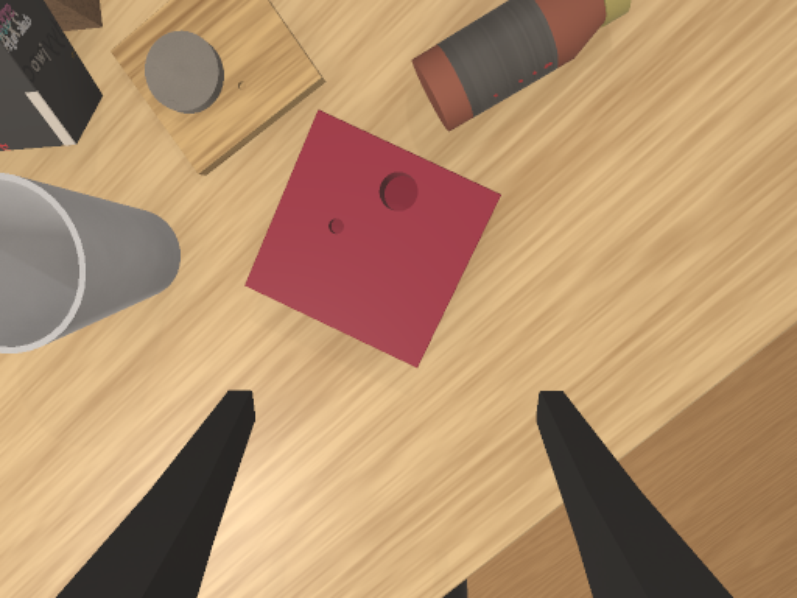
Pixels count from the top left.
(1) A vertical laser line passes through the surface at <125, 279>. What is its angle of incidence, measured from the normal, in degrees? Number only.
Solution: 84
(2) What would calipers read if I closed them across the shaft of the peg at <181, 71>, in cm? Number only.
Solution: 4.5
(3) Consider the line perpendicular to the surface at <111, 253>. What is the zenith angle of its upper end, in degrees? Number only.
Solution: 84
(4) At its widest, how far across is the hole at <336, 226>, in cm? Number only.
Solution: 0.9
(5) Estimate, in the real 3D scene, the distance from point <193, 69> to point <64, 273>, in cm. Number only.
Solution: 14.3
